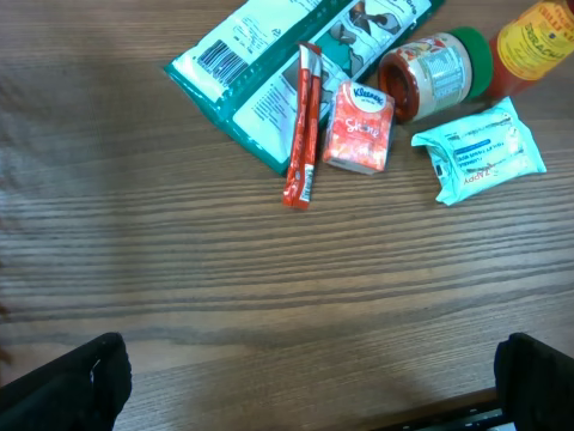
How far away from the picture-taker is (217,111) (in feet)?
1.128

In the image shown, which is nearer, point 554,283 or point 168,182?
point 168,182

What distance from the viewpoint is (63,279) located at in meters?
0.327

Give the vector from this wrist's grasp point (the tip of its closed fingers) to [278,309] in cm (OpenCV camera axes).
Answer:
(-1.4, 4.8, 24.5)

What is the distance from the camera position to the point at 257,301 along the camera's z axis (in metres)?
0.340

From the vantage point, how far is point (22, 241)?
0.328 metres

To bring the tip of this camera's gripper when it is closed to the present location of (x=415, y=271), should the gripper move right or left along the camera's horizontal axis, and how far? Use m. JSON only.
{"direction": "right", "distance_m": 0.115}

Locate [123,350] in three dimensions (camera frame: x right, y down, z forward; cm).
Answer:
(-3.9, 3.3, 9.7)

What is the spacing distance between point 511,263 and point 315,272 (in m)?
0.199

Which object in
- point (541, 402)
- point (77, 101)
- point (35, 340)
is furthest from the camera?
point (77, 101)

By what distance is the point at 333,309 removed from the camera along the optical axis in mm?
345

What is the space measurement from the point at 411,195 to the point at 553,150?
6.86 inches

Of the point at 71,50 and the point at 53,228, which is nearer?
the point at 53,228

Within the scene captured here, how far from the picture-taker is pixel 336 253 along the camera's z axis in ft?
1.158

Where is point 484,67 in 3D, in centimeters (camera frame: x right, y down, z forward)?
(17.5, -13.1, 32.9)

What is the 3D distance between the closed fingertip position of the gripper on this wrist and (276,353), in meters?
0.255

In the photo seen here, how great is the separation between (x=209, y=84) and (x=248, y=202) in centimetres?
10.9

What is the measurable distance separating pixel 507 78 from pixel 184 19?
308 mm

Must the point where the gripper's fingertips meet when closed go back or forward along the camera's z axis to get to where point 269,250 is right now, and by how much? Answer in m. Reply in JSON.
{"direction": "forward", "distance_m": 0.252}

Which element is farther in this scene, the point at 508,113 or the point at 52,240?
the point at 508,113

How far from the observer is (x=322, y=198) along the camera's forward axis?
0.359 meters

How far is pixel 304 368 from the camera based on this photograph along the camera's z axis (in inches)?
13.20

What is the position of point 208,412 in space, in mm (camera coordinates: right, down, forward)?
(-64, 162, 323)

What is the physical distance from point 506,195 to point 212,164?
29.3 centimetres

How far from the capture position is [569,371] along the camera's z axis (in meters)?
0.069

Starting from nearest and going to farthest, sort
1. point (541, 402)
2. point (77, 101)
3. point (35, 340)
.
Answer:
point (541, 402) < point (35, 340) < point (77, 101)

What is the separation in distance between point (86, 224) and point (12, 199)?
0.061 meters
